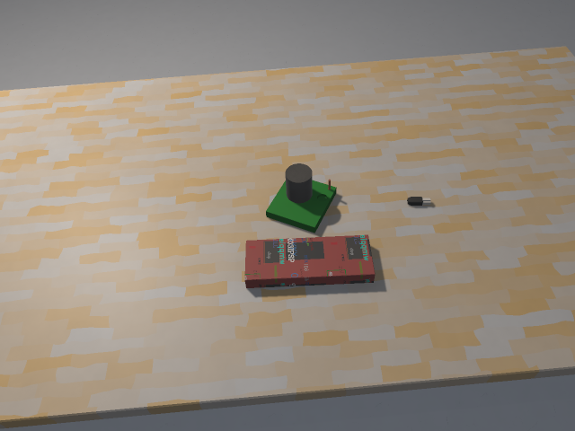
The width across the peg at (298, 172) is 5cm.
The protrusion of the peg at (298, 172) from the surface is 6cm.
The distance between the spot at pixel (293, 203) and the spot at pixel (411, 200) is 22cm.
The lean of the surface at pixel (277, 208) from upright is 89°.
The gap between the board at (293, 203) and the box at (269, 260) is 3cm.
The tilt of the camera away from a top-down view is 40°.
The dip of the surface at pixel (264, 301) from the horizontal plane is 0°.
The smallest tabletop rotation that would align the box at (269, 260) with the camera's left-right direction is 2°.
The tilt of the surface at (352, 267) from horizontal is 0°.
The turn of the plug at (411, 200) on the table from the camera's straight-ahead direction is 85°.
